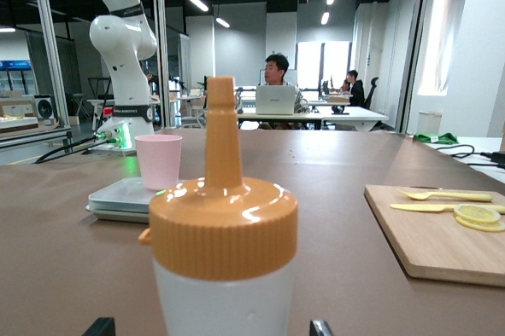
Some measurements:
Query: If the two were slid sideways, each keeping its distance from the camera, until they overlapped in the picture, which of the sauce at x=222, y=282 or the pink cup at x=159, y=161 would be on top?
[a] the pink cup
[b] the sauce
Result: b
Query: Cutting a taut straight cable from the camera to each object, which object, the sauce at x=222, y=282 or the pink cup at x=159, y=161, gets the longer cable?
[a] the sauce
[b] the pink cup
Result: b
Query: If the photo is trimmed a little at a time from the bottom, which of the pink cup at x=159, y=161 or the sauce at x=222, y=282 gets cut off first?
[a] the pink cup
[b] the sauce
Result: b
